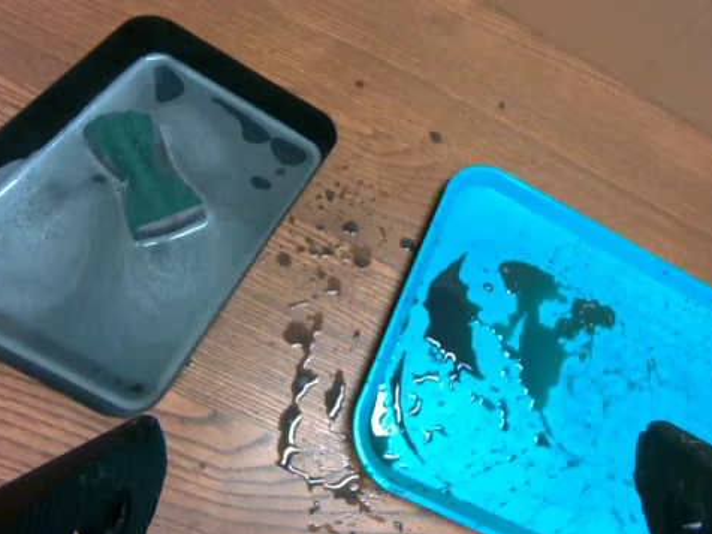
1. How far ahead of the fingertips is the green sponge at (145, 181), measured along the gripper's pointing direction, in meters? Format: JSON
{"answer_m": 0.262}
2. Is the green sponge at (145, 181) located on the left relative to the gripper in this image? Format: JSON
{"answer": true}
